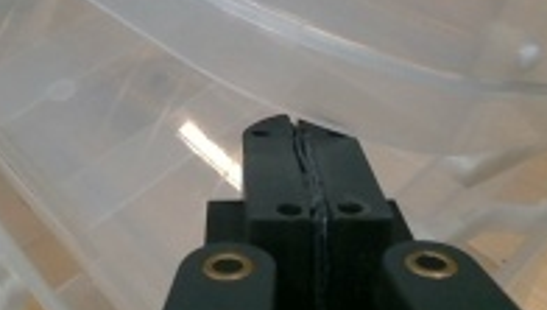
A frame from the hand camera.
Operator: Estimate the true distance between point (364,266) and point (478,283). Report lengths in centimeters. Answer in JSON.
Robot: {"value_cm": 1.6}
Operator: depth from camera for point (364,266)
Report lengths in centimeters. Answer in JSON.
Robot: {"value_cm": 8.1}
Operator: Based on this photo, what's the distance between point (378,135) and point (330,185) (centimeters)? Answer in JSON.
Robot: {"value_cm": 3.6}
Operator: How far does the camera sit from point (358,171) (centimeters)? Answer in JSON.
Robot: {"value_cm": 9.2}
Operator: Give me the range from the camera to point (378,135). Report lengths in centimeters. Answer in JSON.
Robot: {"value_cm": 12.1}
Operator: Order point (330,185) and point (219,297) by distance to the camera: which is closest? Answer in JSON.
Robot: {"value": "point (219,297)"}
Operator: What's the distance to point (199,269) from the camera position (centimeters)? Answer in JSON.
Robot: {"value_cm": 7.0}
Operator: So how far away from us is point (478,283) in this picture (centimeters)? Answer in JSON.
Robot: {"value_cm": 6.8}
